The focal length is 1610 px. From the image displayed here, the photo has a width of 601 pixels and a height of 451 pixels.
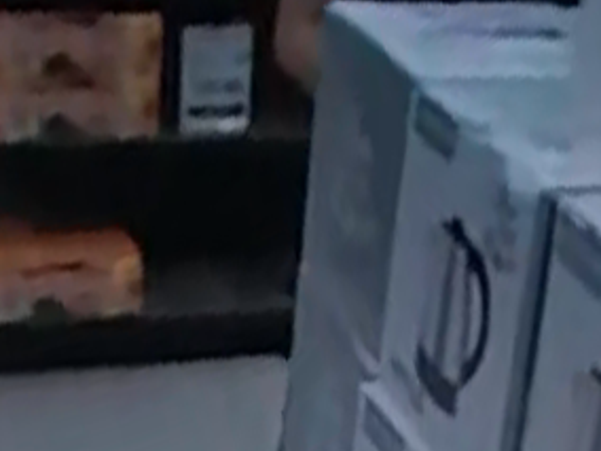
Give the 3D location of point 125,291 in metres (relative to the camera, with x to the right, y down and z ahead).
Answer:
(-0.316, 0.119, 2.925)

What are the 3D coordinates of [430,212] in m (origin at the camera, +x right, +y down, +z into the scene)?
(0.078, -0.008, 0.965)

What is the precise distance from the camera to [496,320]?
0.882 m

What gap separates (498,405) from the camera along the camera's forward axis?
2.939 ft

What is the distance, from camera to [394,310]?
3.375 feet

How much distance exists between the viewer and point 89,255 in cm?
286.3

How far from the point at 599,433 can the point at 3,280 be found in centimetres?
214.4

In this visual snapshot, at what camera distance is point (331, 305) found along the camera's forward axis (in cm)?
120.4

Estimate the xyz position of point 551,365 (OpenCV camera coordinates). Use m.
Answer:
(0.130, 0.072, 0.828)

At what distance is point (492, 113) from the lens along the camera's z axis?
3.125 ft

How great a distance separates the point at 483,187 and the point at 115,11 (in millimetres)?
2091

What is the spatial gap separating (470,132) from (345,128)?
0.179 meters

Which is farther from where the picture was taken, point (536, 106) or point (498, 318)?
point (536, 106)

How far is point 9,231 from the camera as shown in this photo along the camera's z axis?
2.827 metres

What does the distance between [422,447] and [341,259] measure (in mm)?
223

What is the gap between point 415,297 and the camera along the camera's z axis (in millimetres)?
998

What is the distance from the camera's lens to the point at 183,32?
9.284 ft

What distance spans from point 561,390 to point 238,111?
2.038 metres

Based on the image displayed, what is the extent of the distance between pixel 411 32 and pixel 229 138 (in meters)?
1.759
